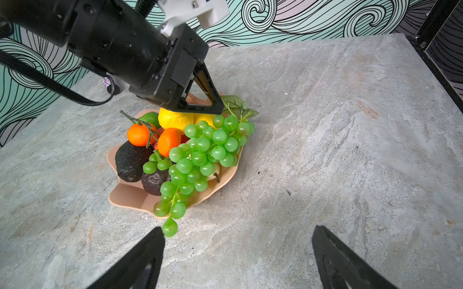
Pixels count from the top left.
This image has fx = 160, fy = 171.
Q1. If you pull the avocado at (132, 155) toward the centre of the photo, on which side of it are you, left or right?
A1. right

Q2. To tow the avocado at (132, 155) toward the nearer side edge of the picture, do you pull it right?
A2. no

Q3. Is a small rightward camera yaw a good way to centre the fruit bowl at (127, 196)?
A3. no

